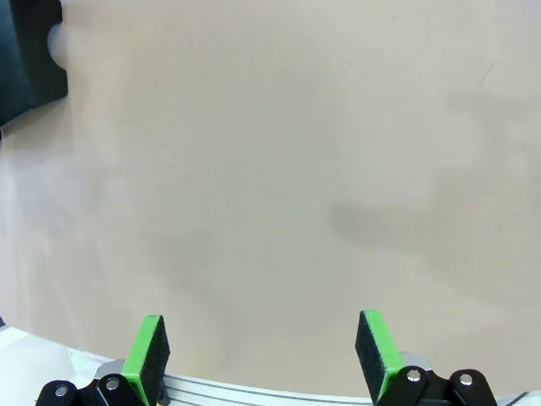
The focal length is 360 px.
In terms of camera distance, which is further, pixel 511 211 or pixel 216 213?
pixel 216 213

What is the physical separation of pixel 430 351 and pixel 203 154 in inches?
11.92

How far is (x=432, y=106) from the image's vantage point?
0.897 ft

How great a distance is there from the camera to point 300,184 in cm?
32.8

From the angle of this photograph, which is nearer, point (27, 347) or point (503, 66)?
point (503, 66)

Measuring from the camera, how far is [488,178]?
26.5 cm

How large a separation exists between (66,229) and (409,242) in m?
0.455

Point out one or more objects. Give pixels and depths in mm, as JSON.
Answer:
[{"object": "table", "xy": [287, 123], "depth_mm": 323}]

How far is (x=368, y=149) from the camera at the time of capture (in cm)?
30.0

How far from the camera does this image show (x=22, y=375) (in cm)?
122.6

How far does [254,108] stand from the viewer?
1.086 feet

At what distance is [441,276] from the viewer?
0.961ft

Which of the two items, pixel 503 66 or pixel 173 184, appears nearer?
pixel 503 66

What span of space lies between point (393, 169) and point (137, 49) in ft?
1.011

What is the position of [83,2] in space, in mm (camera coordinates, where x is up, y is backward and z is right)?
(280, -389, -253)

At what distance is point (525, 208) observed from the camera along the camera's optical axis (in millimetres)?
255

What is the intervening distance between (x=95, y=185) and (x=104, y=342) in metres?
0.246

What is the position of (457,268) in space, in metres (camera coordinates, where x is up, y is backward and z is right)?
(-0.057, -0.286, 0.168)
